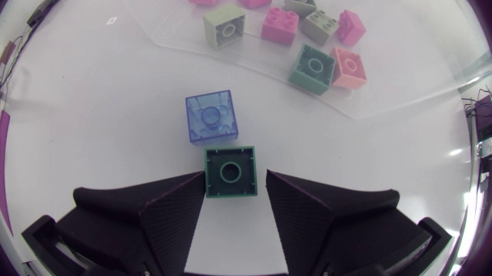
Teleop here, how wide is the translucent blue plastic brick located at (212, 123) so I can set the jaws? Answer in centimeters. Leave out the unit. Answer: 3
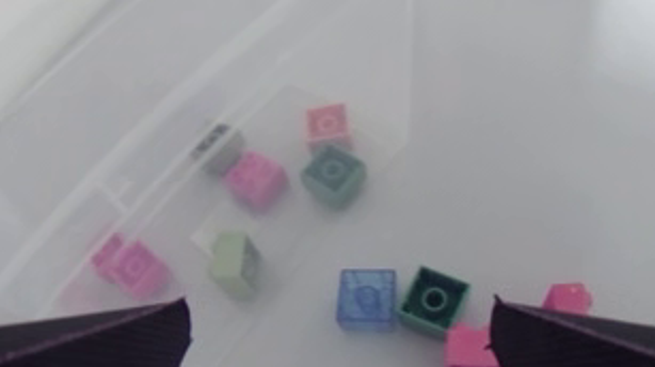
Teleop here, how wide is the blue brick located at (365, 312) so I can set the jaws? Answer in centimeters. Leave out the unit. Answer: 3
